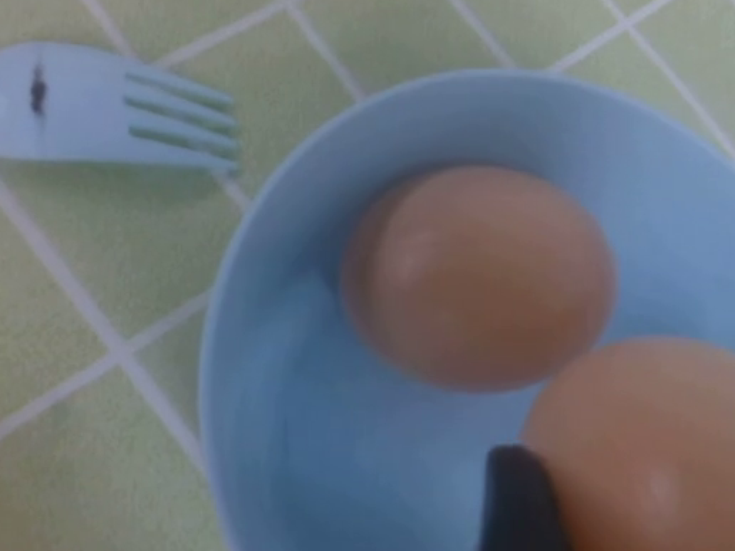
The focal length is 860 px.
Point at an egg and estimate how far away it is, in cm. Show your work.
Location: (479, 279)
Edges: (342, 279), (614, 279)
Span in pixels = 614 − 342 = 272 px
Physical span ≈ 5.5 cm
Distance from the camera = focal length × physical span / span in pixels = 860 × 5.5 / 272 = 17.4 cm
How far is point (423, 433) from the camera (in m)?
0.188
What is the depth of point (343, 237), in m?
0.185
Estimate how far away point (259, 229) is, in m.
0.156
